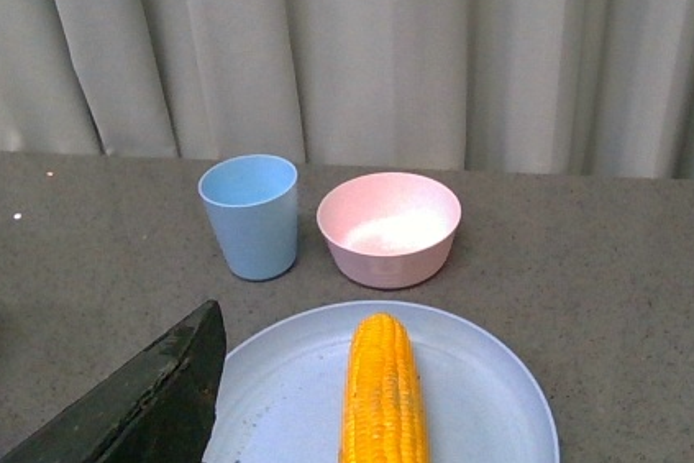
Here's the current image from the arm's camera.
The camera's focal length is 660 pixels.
distance, fingertips to the cup at (253, 210) - 42.3 centimetres
